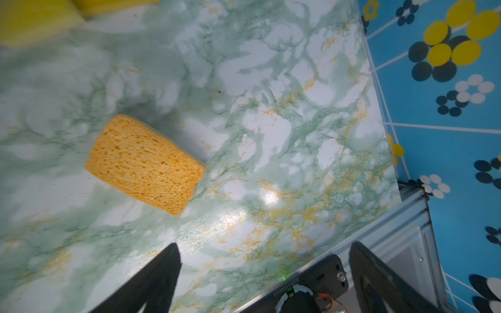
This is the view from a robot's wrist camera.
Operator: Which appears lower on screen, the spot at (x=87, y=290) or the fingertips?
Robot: The spot at (x=87, y=290).
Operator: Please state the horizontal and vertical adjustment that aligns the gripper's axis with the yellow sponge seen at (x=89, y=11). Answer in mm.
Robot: Left by 187 millimetres and up by 132 millimetres.
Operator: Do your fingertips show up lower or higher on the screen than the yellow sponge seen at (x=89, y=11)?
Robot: Lower.
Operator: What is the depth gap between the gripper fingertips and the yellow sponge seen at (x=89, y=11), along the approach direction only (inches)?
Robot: 6.7 inches.
